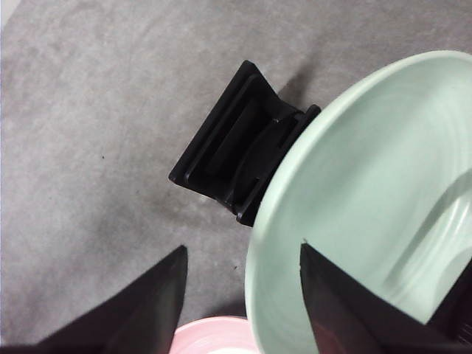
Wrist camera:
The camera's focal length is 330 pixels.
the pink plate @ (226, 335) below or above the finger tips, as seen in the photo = below
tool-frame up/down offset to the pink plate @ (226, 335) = down 17 centimetres
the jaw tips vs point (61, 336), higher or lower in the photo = higher
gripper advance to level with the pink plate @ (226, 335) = 12 centimetres
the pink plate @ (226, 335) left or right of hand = left
